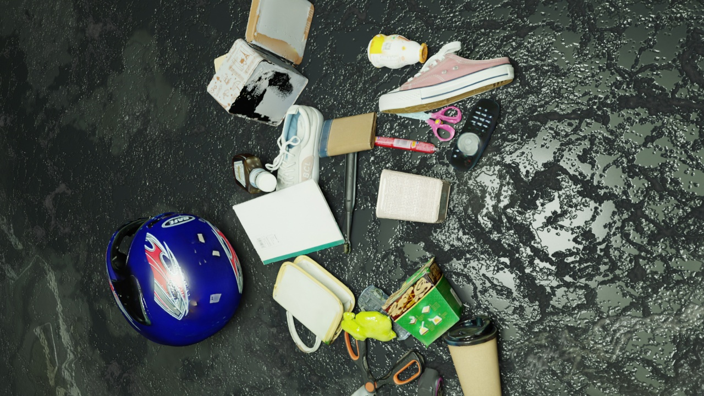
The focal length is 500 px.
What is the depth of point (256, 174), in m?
1.02
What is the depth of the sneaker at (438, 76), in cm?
89.7
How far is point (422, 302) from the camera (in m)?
0.85
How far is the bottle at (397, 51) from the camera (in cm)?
95.7
